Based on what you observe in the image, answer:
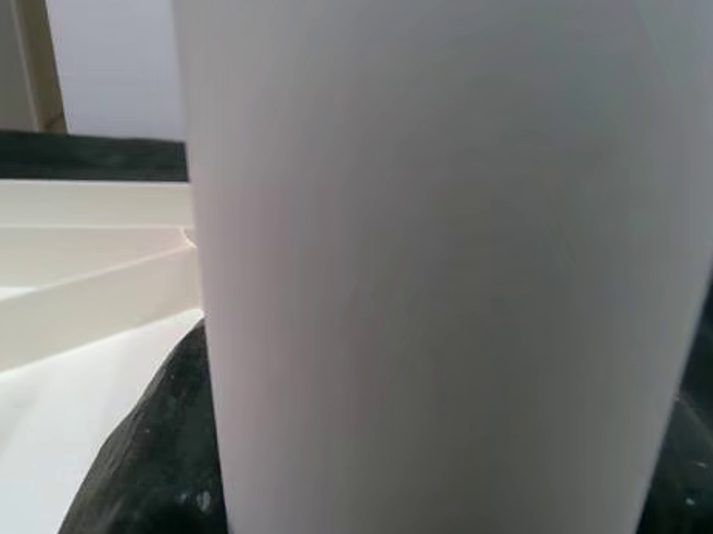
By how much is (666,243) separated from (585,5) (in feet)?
0.072

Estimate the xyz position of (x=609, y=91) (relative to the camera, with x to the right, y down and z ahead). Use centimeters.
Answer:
(1.9, -1.3, 4.7)

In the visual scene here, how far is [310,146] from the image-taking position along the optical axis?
50mm

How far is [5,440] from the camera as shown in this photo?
8.10 inches

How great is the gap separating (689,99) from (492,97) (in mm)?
16

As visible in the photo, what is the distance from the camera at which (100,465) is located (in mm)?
63

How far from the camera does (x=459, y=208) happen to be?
0.162ft

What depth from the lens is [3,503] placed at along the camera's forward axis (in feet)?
0.604

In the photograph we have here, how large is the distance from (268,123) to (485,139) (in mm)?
18

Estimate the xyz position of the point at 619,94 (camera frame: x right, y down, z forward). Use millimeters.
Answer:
(20, -13, 47)

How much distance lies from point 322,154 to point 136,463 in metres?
0.036

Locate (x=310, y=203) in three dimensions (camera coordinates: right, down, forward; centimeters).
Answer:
(-0.4, -0.5, 5.1)

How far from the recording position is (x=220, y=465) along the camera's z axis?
6.0 cm

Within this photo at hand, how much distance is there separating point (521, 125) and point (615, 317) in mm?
20

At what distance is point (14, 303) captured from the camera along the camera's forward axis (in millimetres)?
237

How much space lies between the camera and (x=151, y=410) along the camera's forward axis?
2.55 inches

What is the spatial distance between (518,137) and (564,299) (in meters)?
0.015

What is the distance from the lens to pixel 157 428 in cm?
6.3
